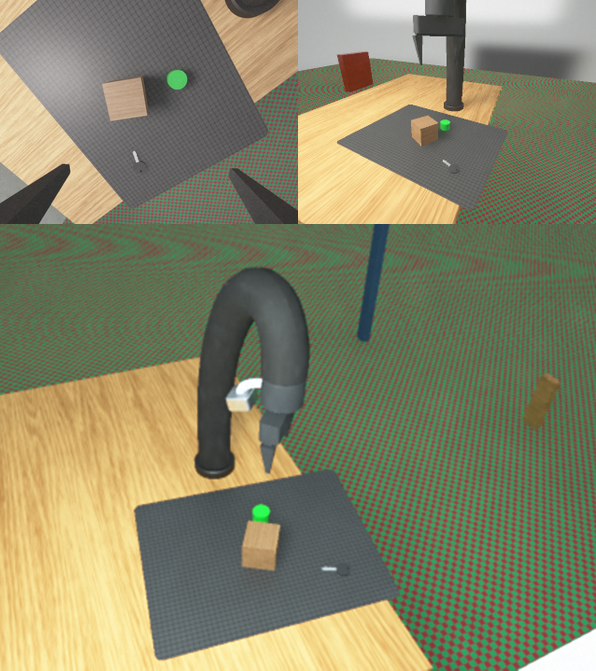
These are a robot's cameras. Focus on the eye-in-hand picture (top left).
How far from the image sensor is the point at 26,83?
12.47 inches

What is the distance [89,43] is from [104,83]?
98 millimetres

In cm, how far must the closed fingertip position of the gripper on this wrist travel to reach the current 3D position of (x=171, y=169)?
28.0

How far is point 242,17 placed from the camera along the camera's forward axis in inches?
11.14

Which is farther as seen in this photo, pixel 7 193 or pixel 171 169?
pixel 7 193

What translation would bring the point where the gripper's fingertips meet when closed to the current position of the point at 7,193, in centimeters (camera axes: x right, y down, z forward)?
(-43.3, 21.4, 41.0)

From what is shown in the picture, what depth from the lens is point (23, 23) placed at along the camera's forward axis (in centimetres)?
29.1

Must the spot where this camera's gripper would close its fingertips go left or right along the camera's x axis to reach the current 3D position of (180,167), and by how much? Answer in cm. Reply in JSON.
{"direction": "right", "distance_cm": 6.6}

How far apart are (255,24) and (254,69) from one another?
7.7 centimetres

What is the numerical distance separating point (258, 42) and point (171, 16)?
0.524 ft

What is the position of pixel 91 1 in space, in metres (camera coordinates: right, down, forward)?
(-0.097, -0.186, 0.280)

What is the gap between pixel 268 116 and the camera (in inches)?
41.14

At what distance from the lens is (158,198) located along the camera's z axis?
121.2 cm

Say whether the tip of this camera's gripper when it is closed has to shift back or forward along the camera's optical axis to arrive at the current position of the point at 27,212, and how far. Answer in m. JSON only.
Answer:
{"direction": "back", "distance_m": 0.033}

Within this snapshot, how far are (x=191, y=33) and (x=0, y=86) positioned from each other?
0.372m

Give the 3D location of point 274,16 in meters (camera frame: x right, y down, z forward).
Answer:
(0.213, -0.162, 0.283)

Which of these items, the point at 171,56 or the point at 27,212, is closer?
the point at 27,212

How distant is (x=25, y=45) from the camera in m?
0.300

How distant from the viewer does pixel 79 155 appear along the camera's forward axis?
1.164 feet

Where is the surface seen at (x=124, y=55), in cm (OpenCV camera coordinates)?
(-4.4, -10.2, 30.1)

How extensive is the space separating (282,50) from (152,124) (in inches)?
10.58

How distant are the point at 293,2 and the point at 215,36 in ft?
0.444

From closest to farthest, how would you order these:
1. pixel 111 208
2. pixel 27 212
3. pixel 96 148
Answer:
pixel 27 212, pixel 96 148, pixel 111 208

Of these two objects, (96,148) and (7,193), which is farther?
(7,193)

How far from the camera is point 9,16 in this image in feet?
0.948

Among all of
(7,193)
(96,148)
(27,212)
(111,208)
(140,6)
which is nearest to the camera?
(27,212)

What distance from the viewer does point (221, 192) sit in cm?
119.2
